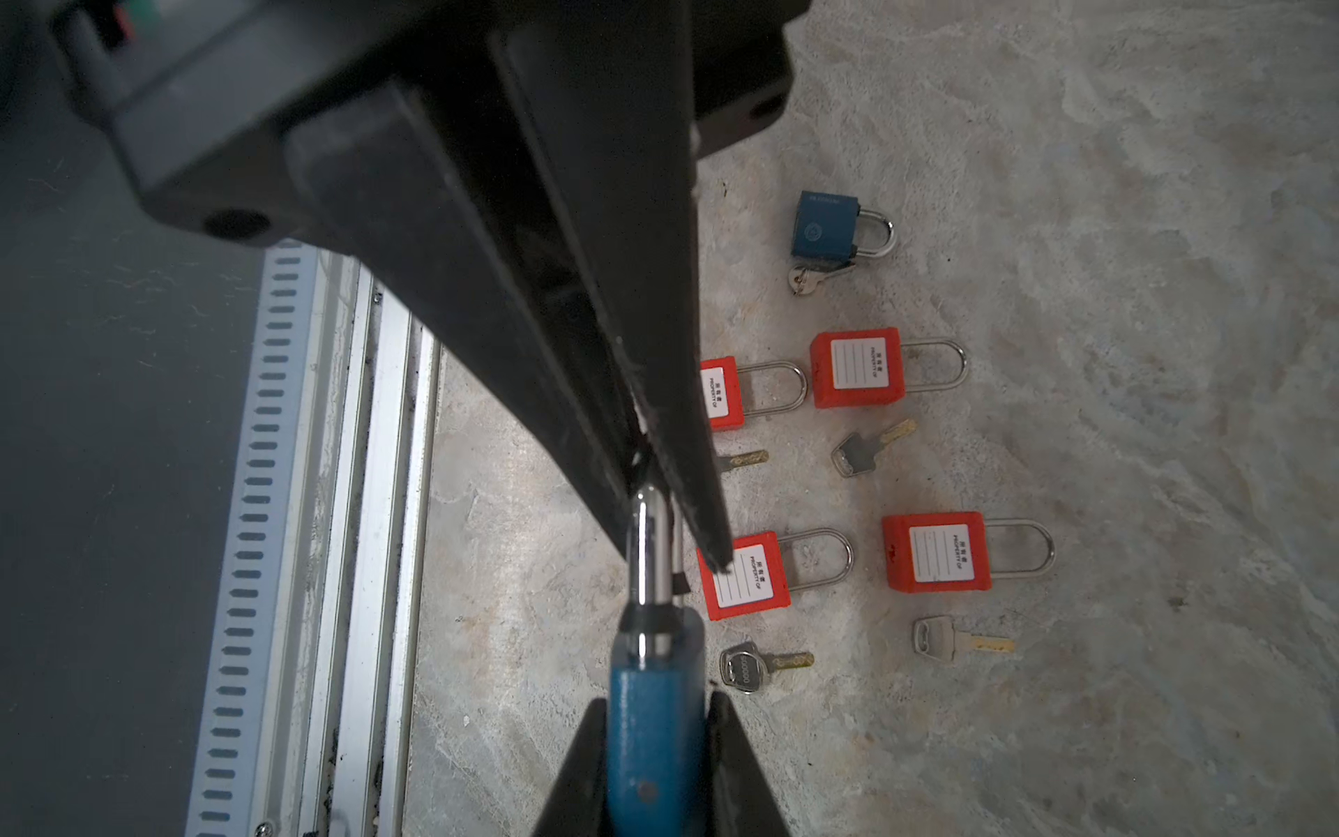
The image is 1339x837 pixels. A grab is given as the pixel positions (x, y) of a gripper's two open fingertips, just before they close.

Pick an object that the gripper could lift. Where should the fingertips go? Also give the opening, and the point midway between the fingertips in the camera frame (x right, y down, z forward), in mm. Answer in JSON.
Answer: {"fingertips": [[850, 438], [854, 309]], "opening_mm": 75, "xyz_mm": [125, -44, 283]}

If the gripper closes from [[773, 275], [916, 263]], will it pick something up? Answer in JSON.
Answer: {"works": false, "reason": "slips"}

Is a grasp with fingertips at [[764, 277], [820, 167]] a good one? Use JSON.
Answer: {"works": false, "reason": "slips"}

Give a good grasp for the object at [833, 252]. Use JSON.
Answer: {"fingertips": [[835, 282], [849, 190]]}

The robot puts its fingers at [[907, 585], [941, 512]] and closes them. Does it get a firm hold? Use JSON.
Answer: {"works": false, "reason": "too_narrow"}

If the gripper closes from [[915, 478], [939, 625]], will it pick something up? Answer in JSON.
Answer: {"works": true}

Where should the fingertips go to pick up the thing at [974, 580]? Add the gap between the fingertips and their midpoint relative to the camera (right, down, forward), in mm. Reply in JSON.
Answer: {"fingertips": [[866, 550], [989, 548]], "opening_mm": 68, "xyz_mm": [160, 52, 267]}

